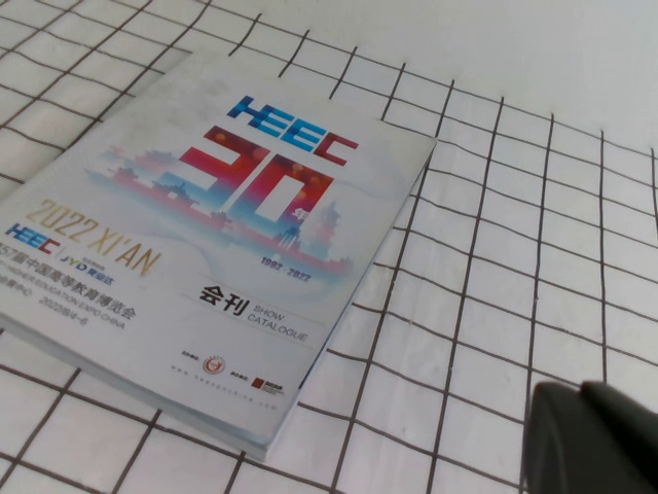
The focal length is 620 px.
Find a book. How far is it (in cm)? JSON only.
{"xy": [186, 257], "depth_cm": 38.3}
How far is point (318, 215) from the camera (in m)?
0.432
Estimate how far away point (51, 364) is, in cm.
32.8
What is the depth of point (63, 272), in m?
0.358
